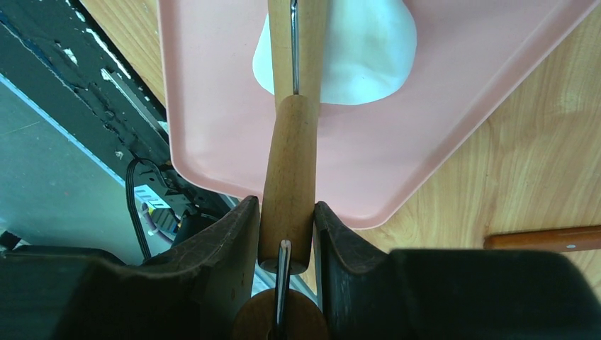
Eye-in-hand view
Which has the lower depth value, pixel column 245, row 305 or pixel column 191, row 145? Tell me briefly.
Closer: pixel column 245, row 305

Could you estimate how far pixel column 131, row 252 is from the camera? Round it. Tell me briefly.
I'd say 21 inches.

Which one is more in the foreground, pixel column 135, row 195 or pixel column 402, row 127? Tell me briefly.
Pixel column 402, row 127 is the nearer one.

Is pixel column 33, row 41 out past 6 inches from the camera?
yes

Please verify whether the lens is less than 5.1 inches from pixel column 128, row 35.
no

Length of the straight line joining pixel column 191, row 145 and pixel column 135, row 195? Round it. Tell me briefly.
They're about 6 inches apart.

Between pixel column 402, row 127 and pixel column 131, row 252, what's the distance? Round it. Tell me briefly.
It comes to 20 inches.

